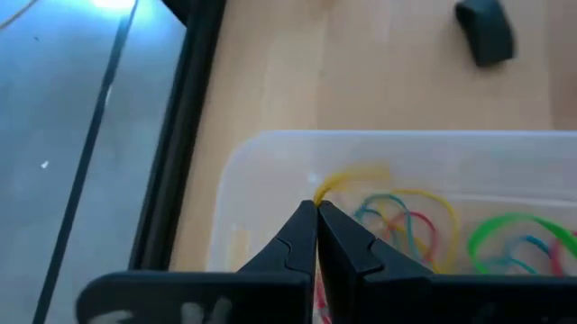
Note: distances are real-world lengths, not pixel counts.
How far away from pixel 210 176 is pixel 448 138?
17.2 cm

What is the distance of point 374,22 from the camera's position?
22.2cm

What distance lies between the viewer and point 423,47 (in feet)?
0.67

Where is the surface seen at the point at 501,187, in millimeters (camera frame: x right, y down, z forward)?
(121, 13, 166)

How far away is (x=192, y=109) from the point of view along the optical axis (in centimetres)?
24.4

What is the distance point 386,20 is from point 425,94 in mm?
69

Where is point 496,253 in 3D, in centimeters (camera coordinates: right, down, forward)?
(11.2, 4.8, 15.8)

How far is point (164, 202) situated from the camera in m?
0.22

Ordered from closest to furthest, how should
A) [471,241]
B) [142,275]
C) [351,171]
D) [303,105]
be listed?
[142,275]
[471,241]
[351,171]
[303,105]

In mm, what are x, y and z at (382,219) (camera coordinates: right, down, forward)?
(57, 33, 181)

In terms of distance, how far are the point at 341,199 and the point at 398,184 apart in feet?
0.12

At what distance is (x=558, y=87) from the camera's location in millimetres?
171

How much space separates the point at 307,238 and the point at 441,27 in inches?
7.94

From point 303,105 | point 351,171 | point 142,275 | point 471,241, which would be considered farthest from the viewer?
point 303,105

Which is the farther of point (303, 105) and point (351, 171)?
point (303, 105)

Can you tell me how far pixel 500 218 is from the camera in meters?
0.16

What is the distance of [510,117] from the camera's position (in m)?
0.17

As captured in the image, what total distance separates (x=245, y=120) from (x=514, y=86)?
0.18 m

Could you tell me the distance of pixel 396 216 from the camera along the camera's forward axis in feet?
0.59

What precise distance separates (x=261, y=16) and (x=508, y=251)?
0.25 meters

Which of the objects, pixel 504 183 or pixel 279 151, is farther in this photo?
pixel 279 151

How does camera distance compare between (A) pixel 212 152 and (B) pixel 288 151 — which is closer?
(B) pixel 288 151

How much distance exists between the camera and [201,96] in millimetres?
251
